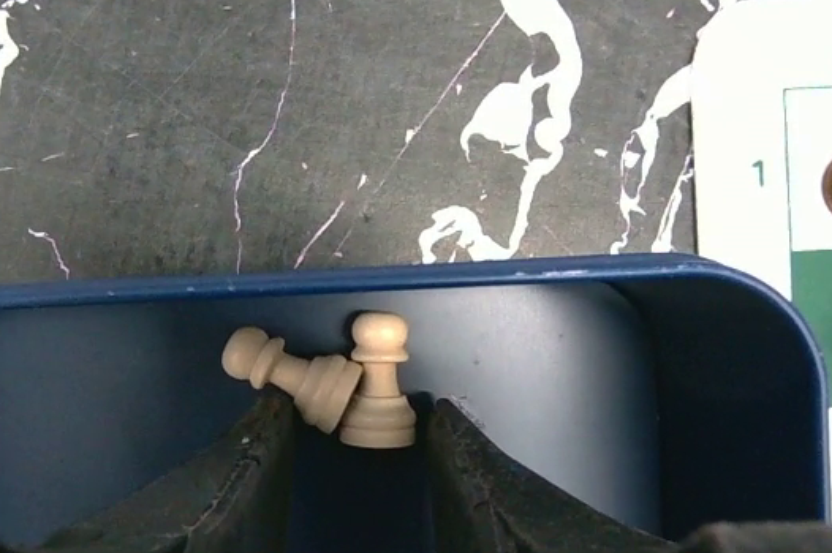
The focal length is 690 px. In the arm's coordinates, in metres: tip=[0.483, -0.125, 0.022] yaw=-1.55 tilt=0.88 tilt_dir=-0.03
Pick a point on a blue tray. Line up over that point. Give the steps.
Blue tray: at (630, 364)
Where the gripper would land: (358, 411)
Error right in the image: about 0.061 m
Error up in the image: about 0.010 m
Image right, in the arm's axes = (cos(yaw), sin(yaw)) = (cos(-1.55), sin(-1.55)) = (0.021, -1.000)
Image up, in the arm's axes = (-sin(yaw), cos(yaw)) = (1.000, 0.021)
Move = error right * image right + error up * image up = 0.061 * (0.021, -1.000) + 0.010 * (1.000, 0.021) = (0.011, -0.061) m
Goal = tip + move = (0.483, -0.125) + (0.011, -0.061) = (0.494, -0.186) m
Distance to move = sqrt(0.011^2 + (-0.061)^2) = 0.062 m
Lined up before moving (within 0.02 m)? 0.062 >= 0.02, so no
